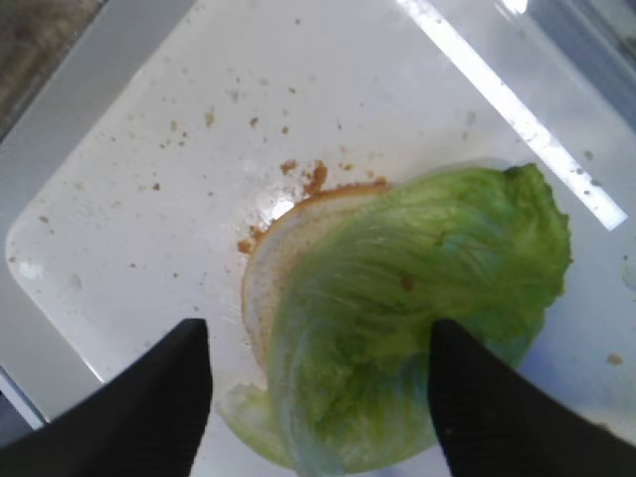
Find the distance between pixel column 377, row 103 and the camera. ~16.2 centimetres
I'm checking: pixel column 575, row 124 further than 30 centimetres from the camera? Reply YES or NO. NO
distance from camera to pixel column 306, row 191? ~17.3 centimetres
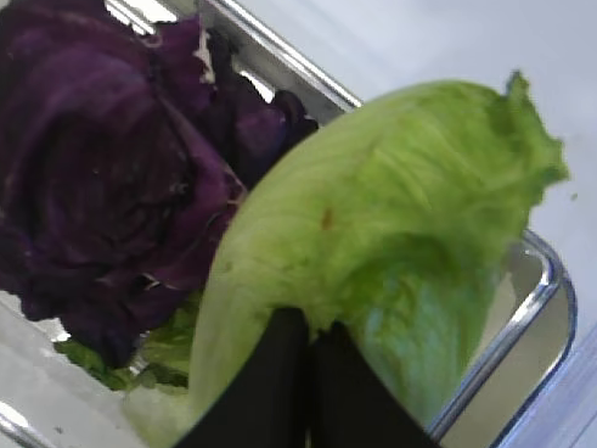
Find the distance between pixel column 372, row 71 and the camera. ~21.4 centimetres
I'm checking: pixel column 217, row 180 further than 10 centimetres from the camera? Reply YES or NO. YES
distance from camera to pixel column 153, row 180? ~17.0 centimetres
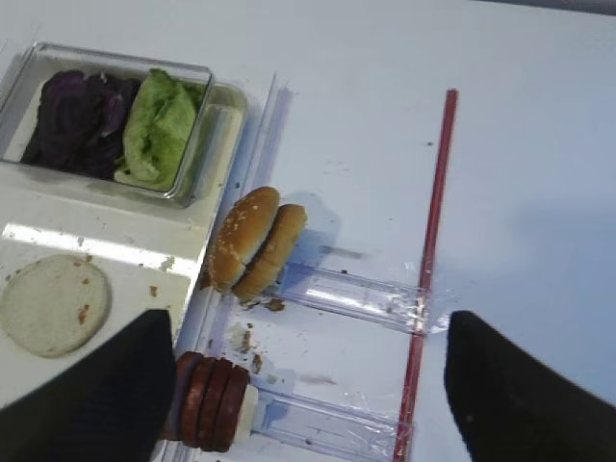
Find the distance between pixel column 200, row 409 and the camera. ~33.2 centimetres
I'm checking: pixel column 163, row 424 further than 22 centimetres from the camera? Reply YES or NO. NO
distance from camera to pixel column 205, row 383? ~33.8 centimetres
